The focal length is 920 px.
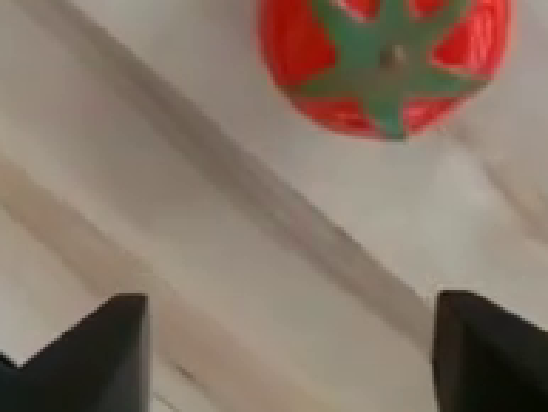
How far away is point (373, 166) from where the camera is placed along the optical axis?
24.7cm

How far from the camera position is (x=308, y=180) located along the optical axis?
0.248m

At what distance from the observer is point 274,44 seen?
193 millimetres

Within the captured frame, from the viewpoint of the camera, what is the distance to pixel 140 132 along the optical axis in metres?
0.240

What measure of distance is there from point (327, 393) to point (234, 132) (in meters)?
0.087

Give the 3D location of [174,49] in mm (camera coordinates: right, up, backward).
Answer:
(-25, 40, -231)

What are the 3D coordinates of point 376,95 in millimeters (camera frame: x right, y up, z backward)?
(21, 23, -190)

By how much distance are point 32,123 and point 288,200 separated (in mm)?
71

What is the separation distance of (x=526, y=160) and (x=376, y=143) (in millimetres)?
40

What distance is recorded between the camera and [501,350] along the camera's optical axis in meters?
0.089

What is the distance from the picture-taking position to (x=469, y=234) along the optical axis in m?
0.256

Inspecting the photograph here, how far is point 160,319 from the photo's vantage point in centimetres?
26.4

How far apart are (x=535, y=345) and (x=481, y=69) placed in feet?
0.360

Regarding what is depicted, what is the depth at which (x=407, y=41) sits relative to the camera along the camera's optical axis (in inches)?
7.23

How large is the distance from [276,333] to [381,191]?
2.06 inches

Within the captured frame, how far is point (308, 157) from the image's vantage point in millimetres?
245

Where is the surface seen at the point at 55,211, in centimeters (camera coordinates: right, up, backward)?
(-6.0, -0.1, -24.9)

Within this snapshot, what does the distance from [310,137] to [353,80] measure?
0.183 feet
